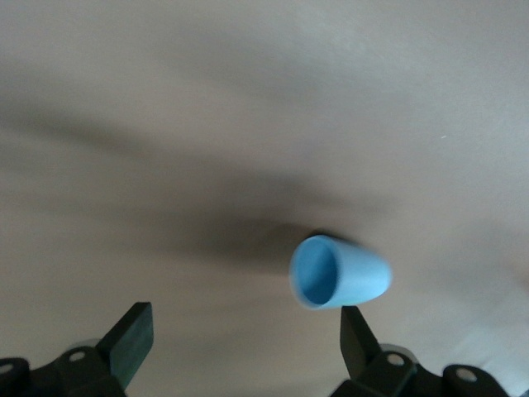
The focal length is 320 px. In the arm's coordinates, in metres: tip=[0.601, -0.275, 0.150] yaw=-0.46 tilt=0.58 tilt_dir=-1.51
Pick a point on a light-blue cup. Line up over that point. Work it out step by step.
Light-blue cup: at (342, 277)
Going straight down, the gripper lands at: (200, 180)
Offset right in the image: about 0.116 m
Offset up in the image: about -0.094 m
Image right, in the arm's axes = (cos(yaw), sin(yaw)) = (cos(-0.46), sin(-0.46)) = (0.896, -0.444)
Image up, in the arm's axes = (-sin(yaw), cos(yaw)) = (0.444, 0.896)
Move = offset right * image right + offset up * image up = 0.116 * (0.896, -0.444) + (-0.094) * (0.444, 0.896) = (0.062, -0.136) m
Target = tip + move = (0.601, -0.275) + (0.062, -0.136) = (0.663, -0.411) m
Length of the move = sqrt(0.062^2 + (-0.136)^2) = 0.149 m
Lined up already (within 0.02 m)? 0.149 >= 0.02, so no
